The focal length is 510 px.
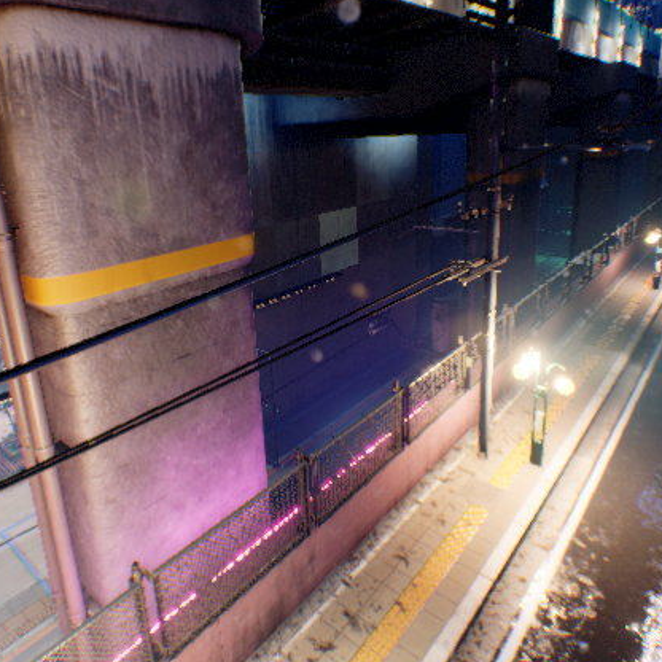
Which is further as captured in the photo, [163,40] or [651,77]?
[651,77]

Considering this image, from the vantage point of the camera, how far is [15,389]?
644 centimetres

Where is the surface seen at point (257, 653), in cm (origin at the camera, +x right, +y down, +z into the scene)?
(-99, 413, 716)

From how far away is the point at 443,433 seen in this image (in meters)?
10.8

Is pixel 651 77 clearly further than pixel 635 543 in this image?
Yes

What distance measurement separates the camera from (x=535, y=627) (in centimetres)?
773

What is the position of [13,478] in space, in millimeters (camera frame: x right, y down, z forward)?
(-2296, 1038, 3733)

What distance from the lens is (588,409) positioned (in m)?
12.5

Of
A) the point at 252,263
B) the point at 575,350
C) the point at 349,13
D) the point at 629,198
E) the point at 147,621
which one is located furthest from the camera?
the point at 629,198

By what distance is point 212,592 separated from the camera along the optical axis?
268 inches

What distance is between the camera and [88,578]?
7.69 m

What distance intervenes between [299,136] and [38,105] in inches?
683

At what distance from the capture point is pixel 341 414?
80.1ft

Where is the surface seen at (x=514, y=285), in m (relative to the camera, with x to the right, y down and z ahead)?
(6.21, -1.64, 17.51)

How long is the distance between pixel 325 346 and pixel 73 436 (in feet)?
64.0

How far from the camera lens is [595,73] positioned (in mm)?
24023

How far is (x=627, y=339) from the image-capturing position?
1625 centimetres

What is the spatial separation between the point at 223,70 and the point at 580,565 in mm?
9233

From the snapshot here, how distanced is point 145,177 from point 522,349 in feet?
36.2

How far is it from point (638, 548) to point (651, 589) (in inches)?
32.4

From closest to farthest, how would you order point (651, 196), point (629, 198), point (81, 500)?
point (81, 500) < point (651, 196) < point (629, 198)

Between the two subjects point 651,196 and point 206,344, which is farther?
point 651,196

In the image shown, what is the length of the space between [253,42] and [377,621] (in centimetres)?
841
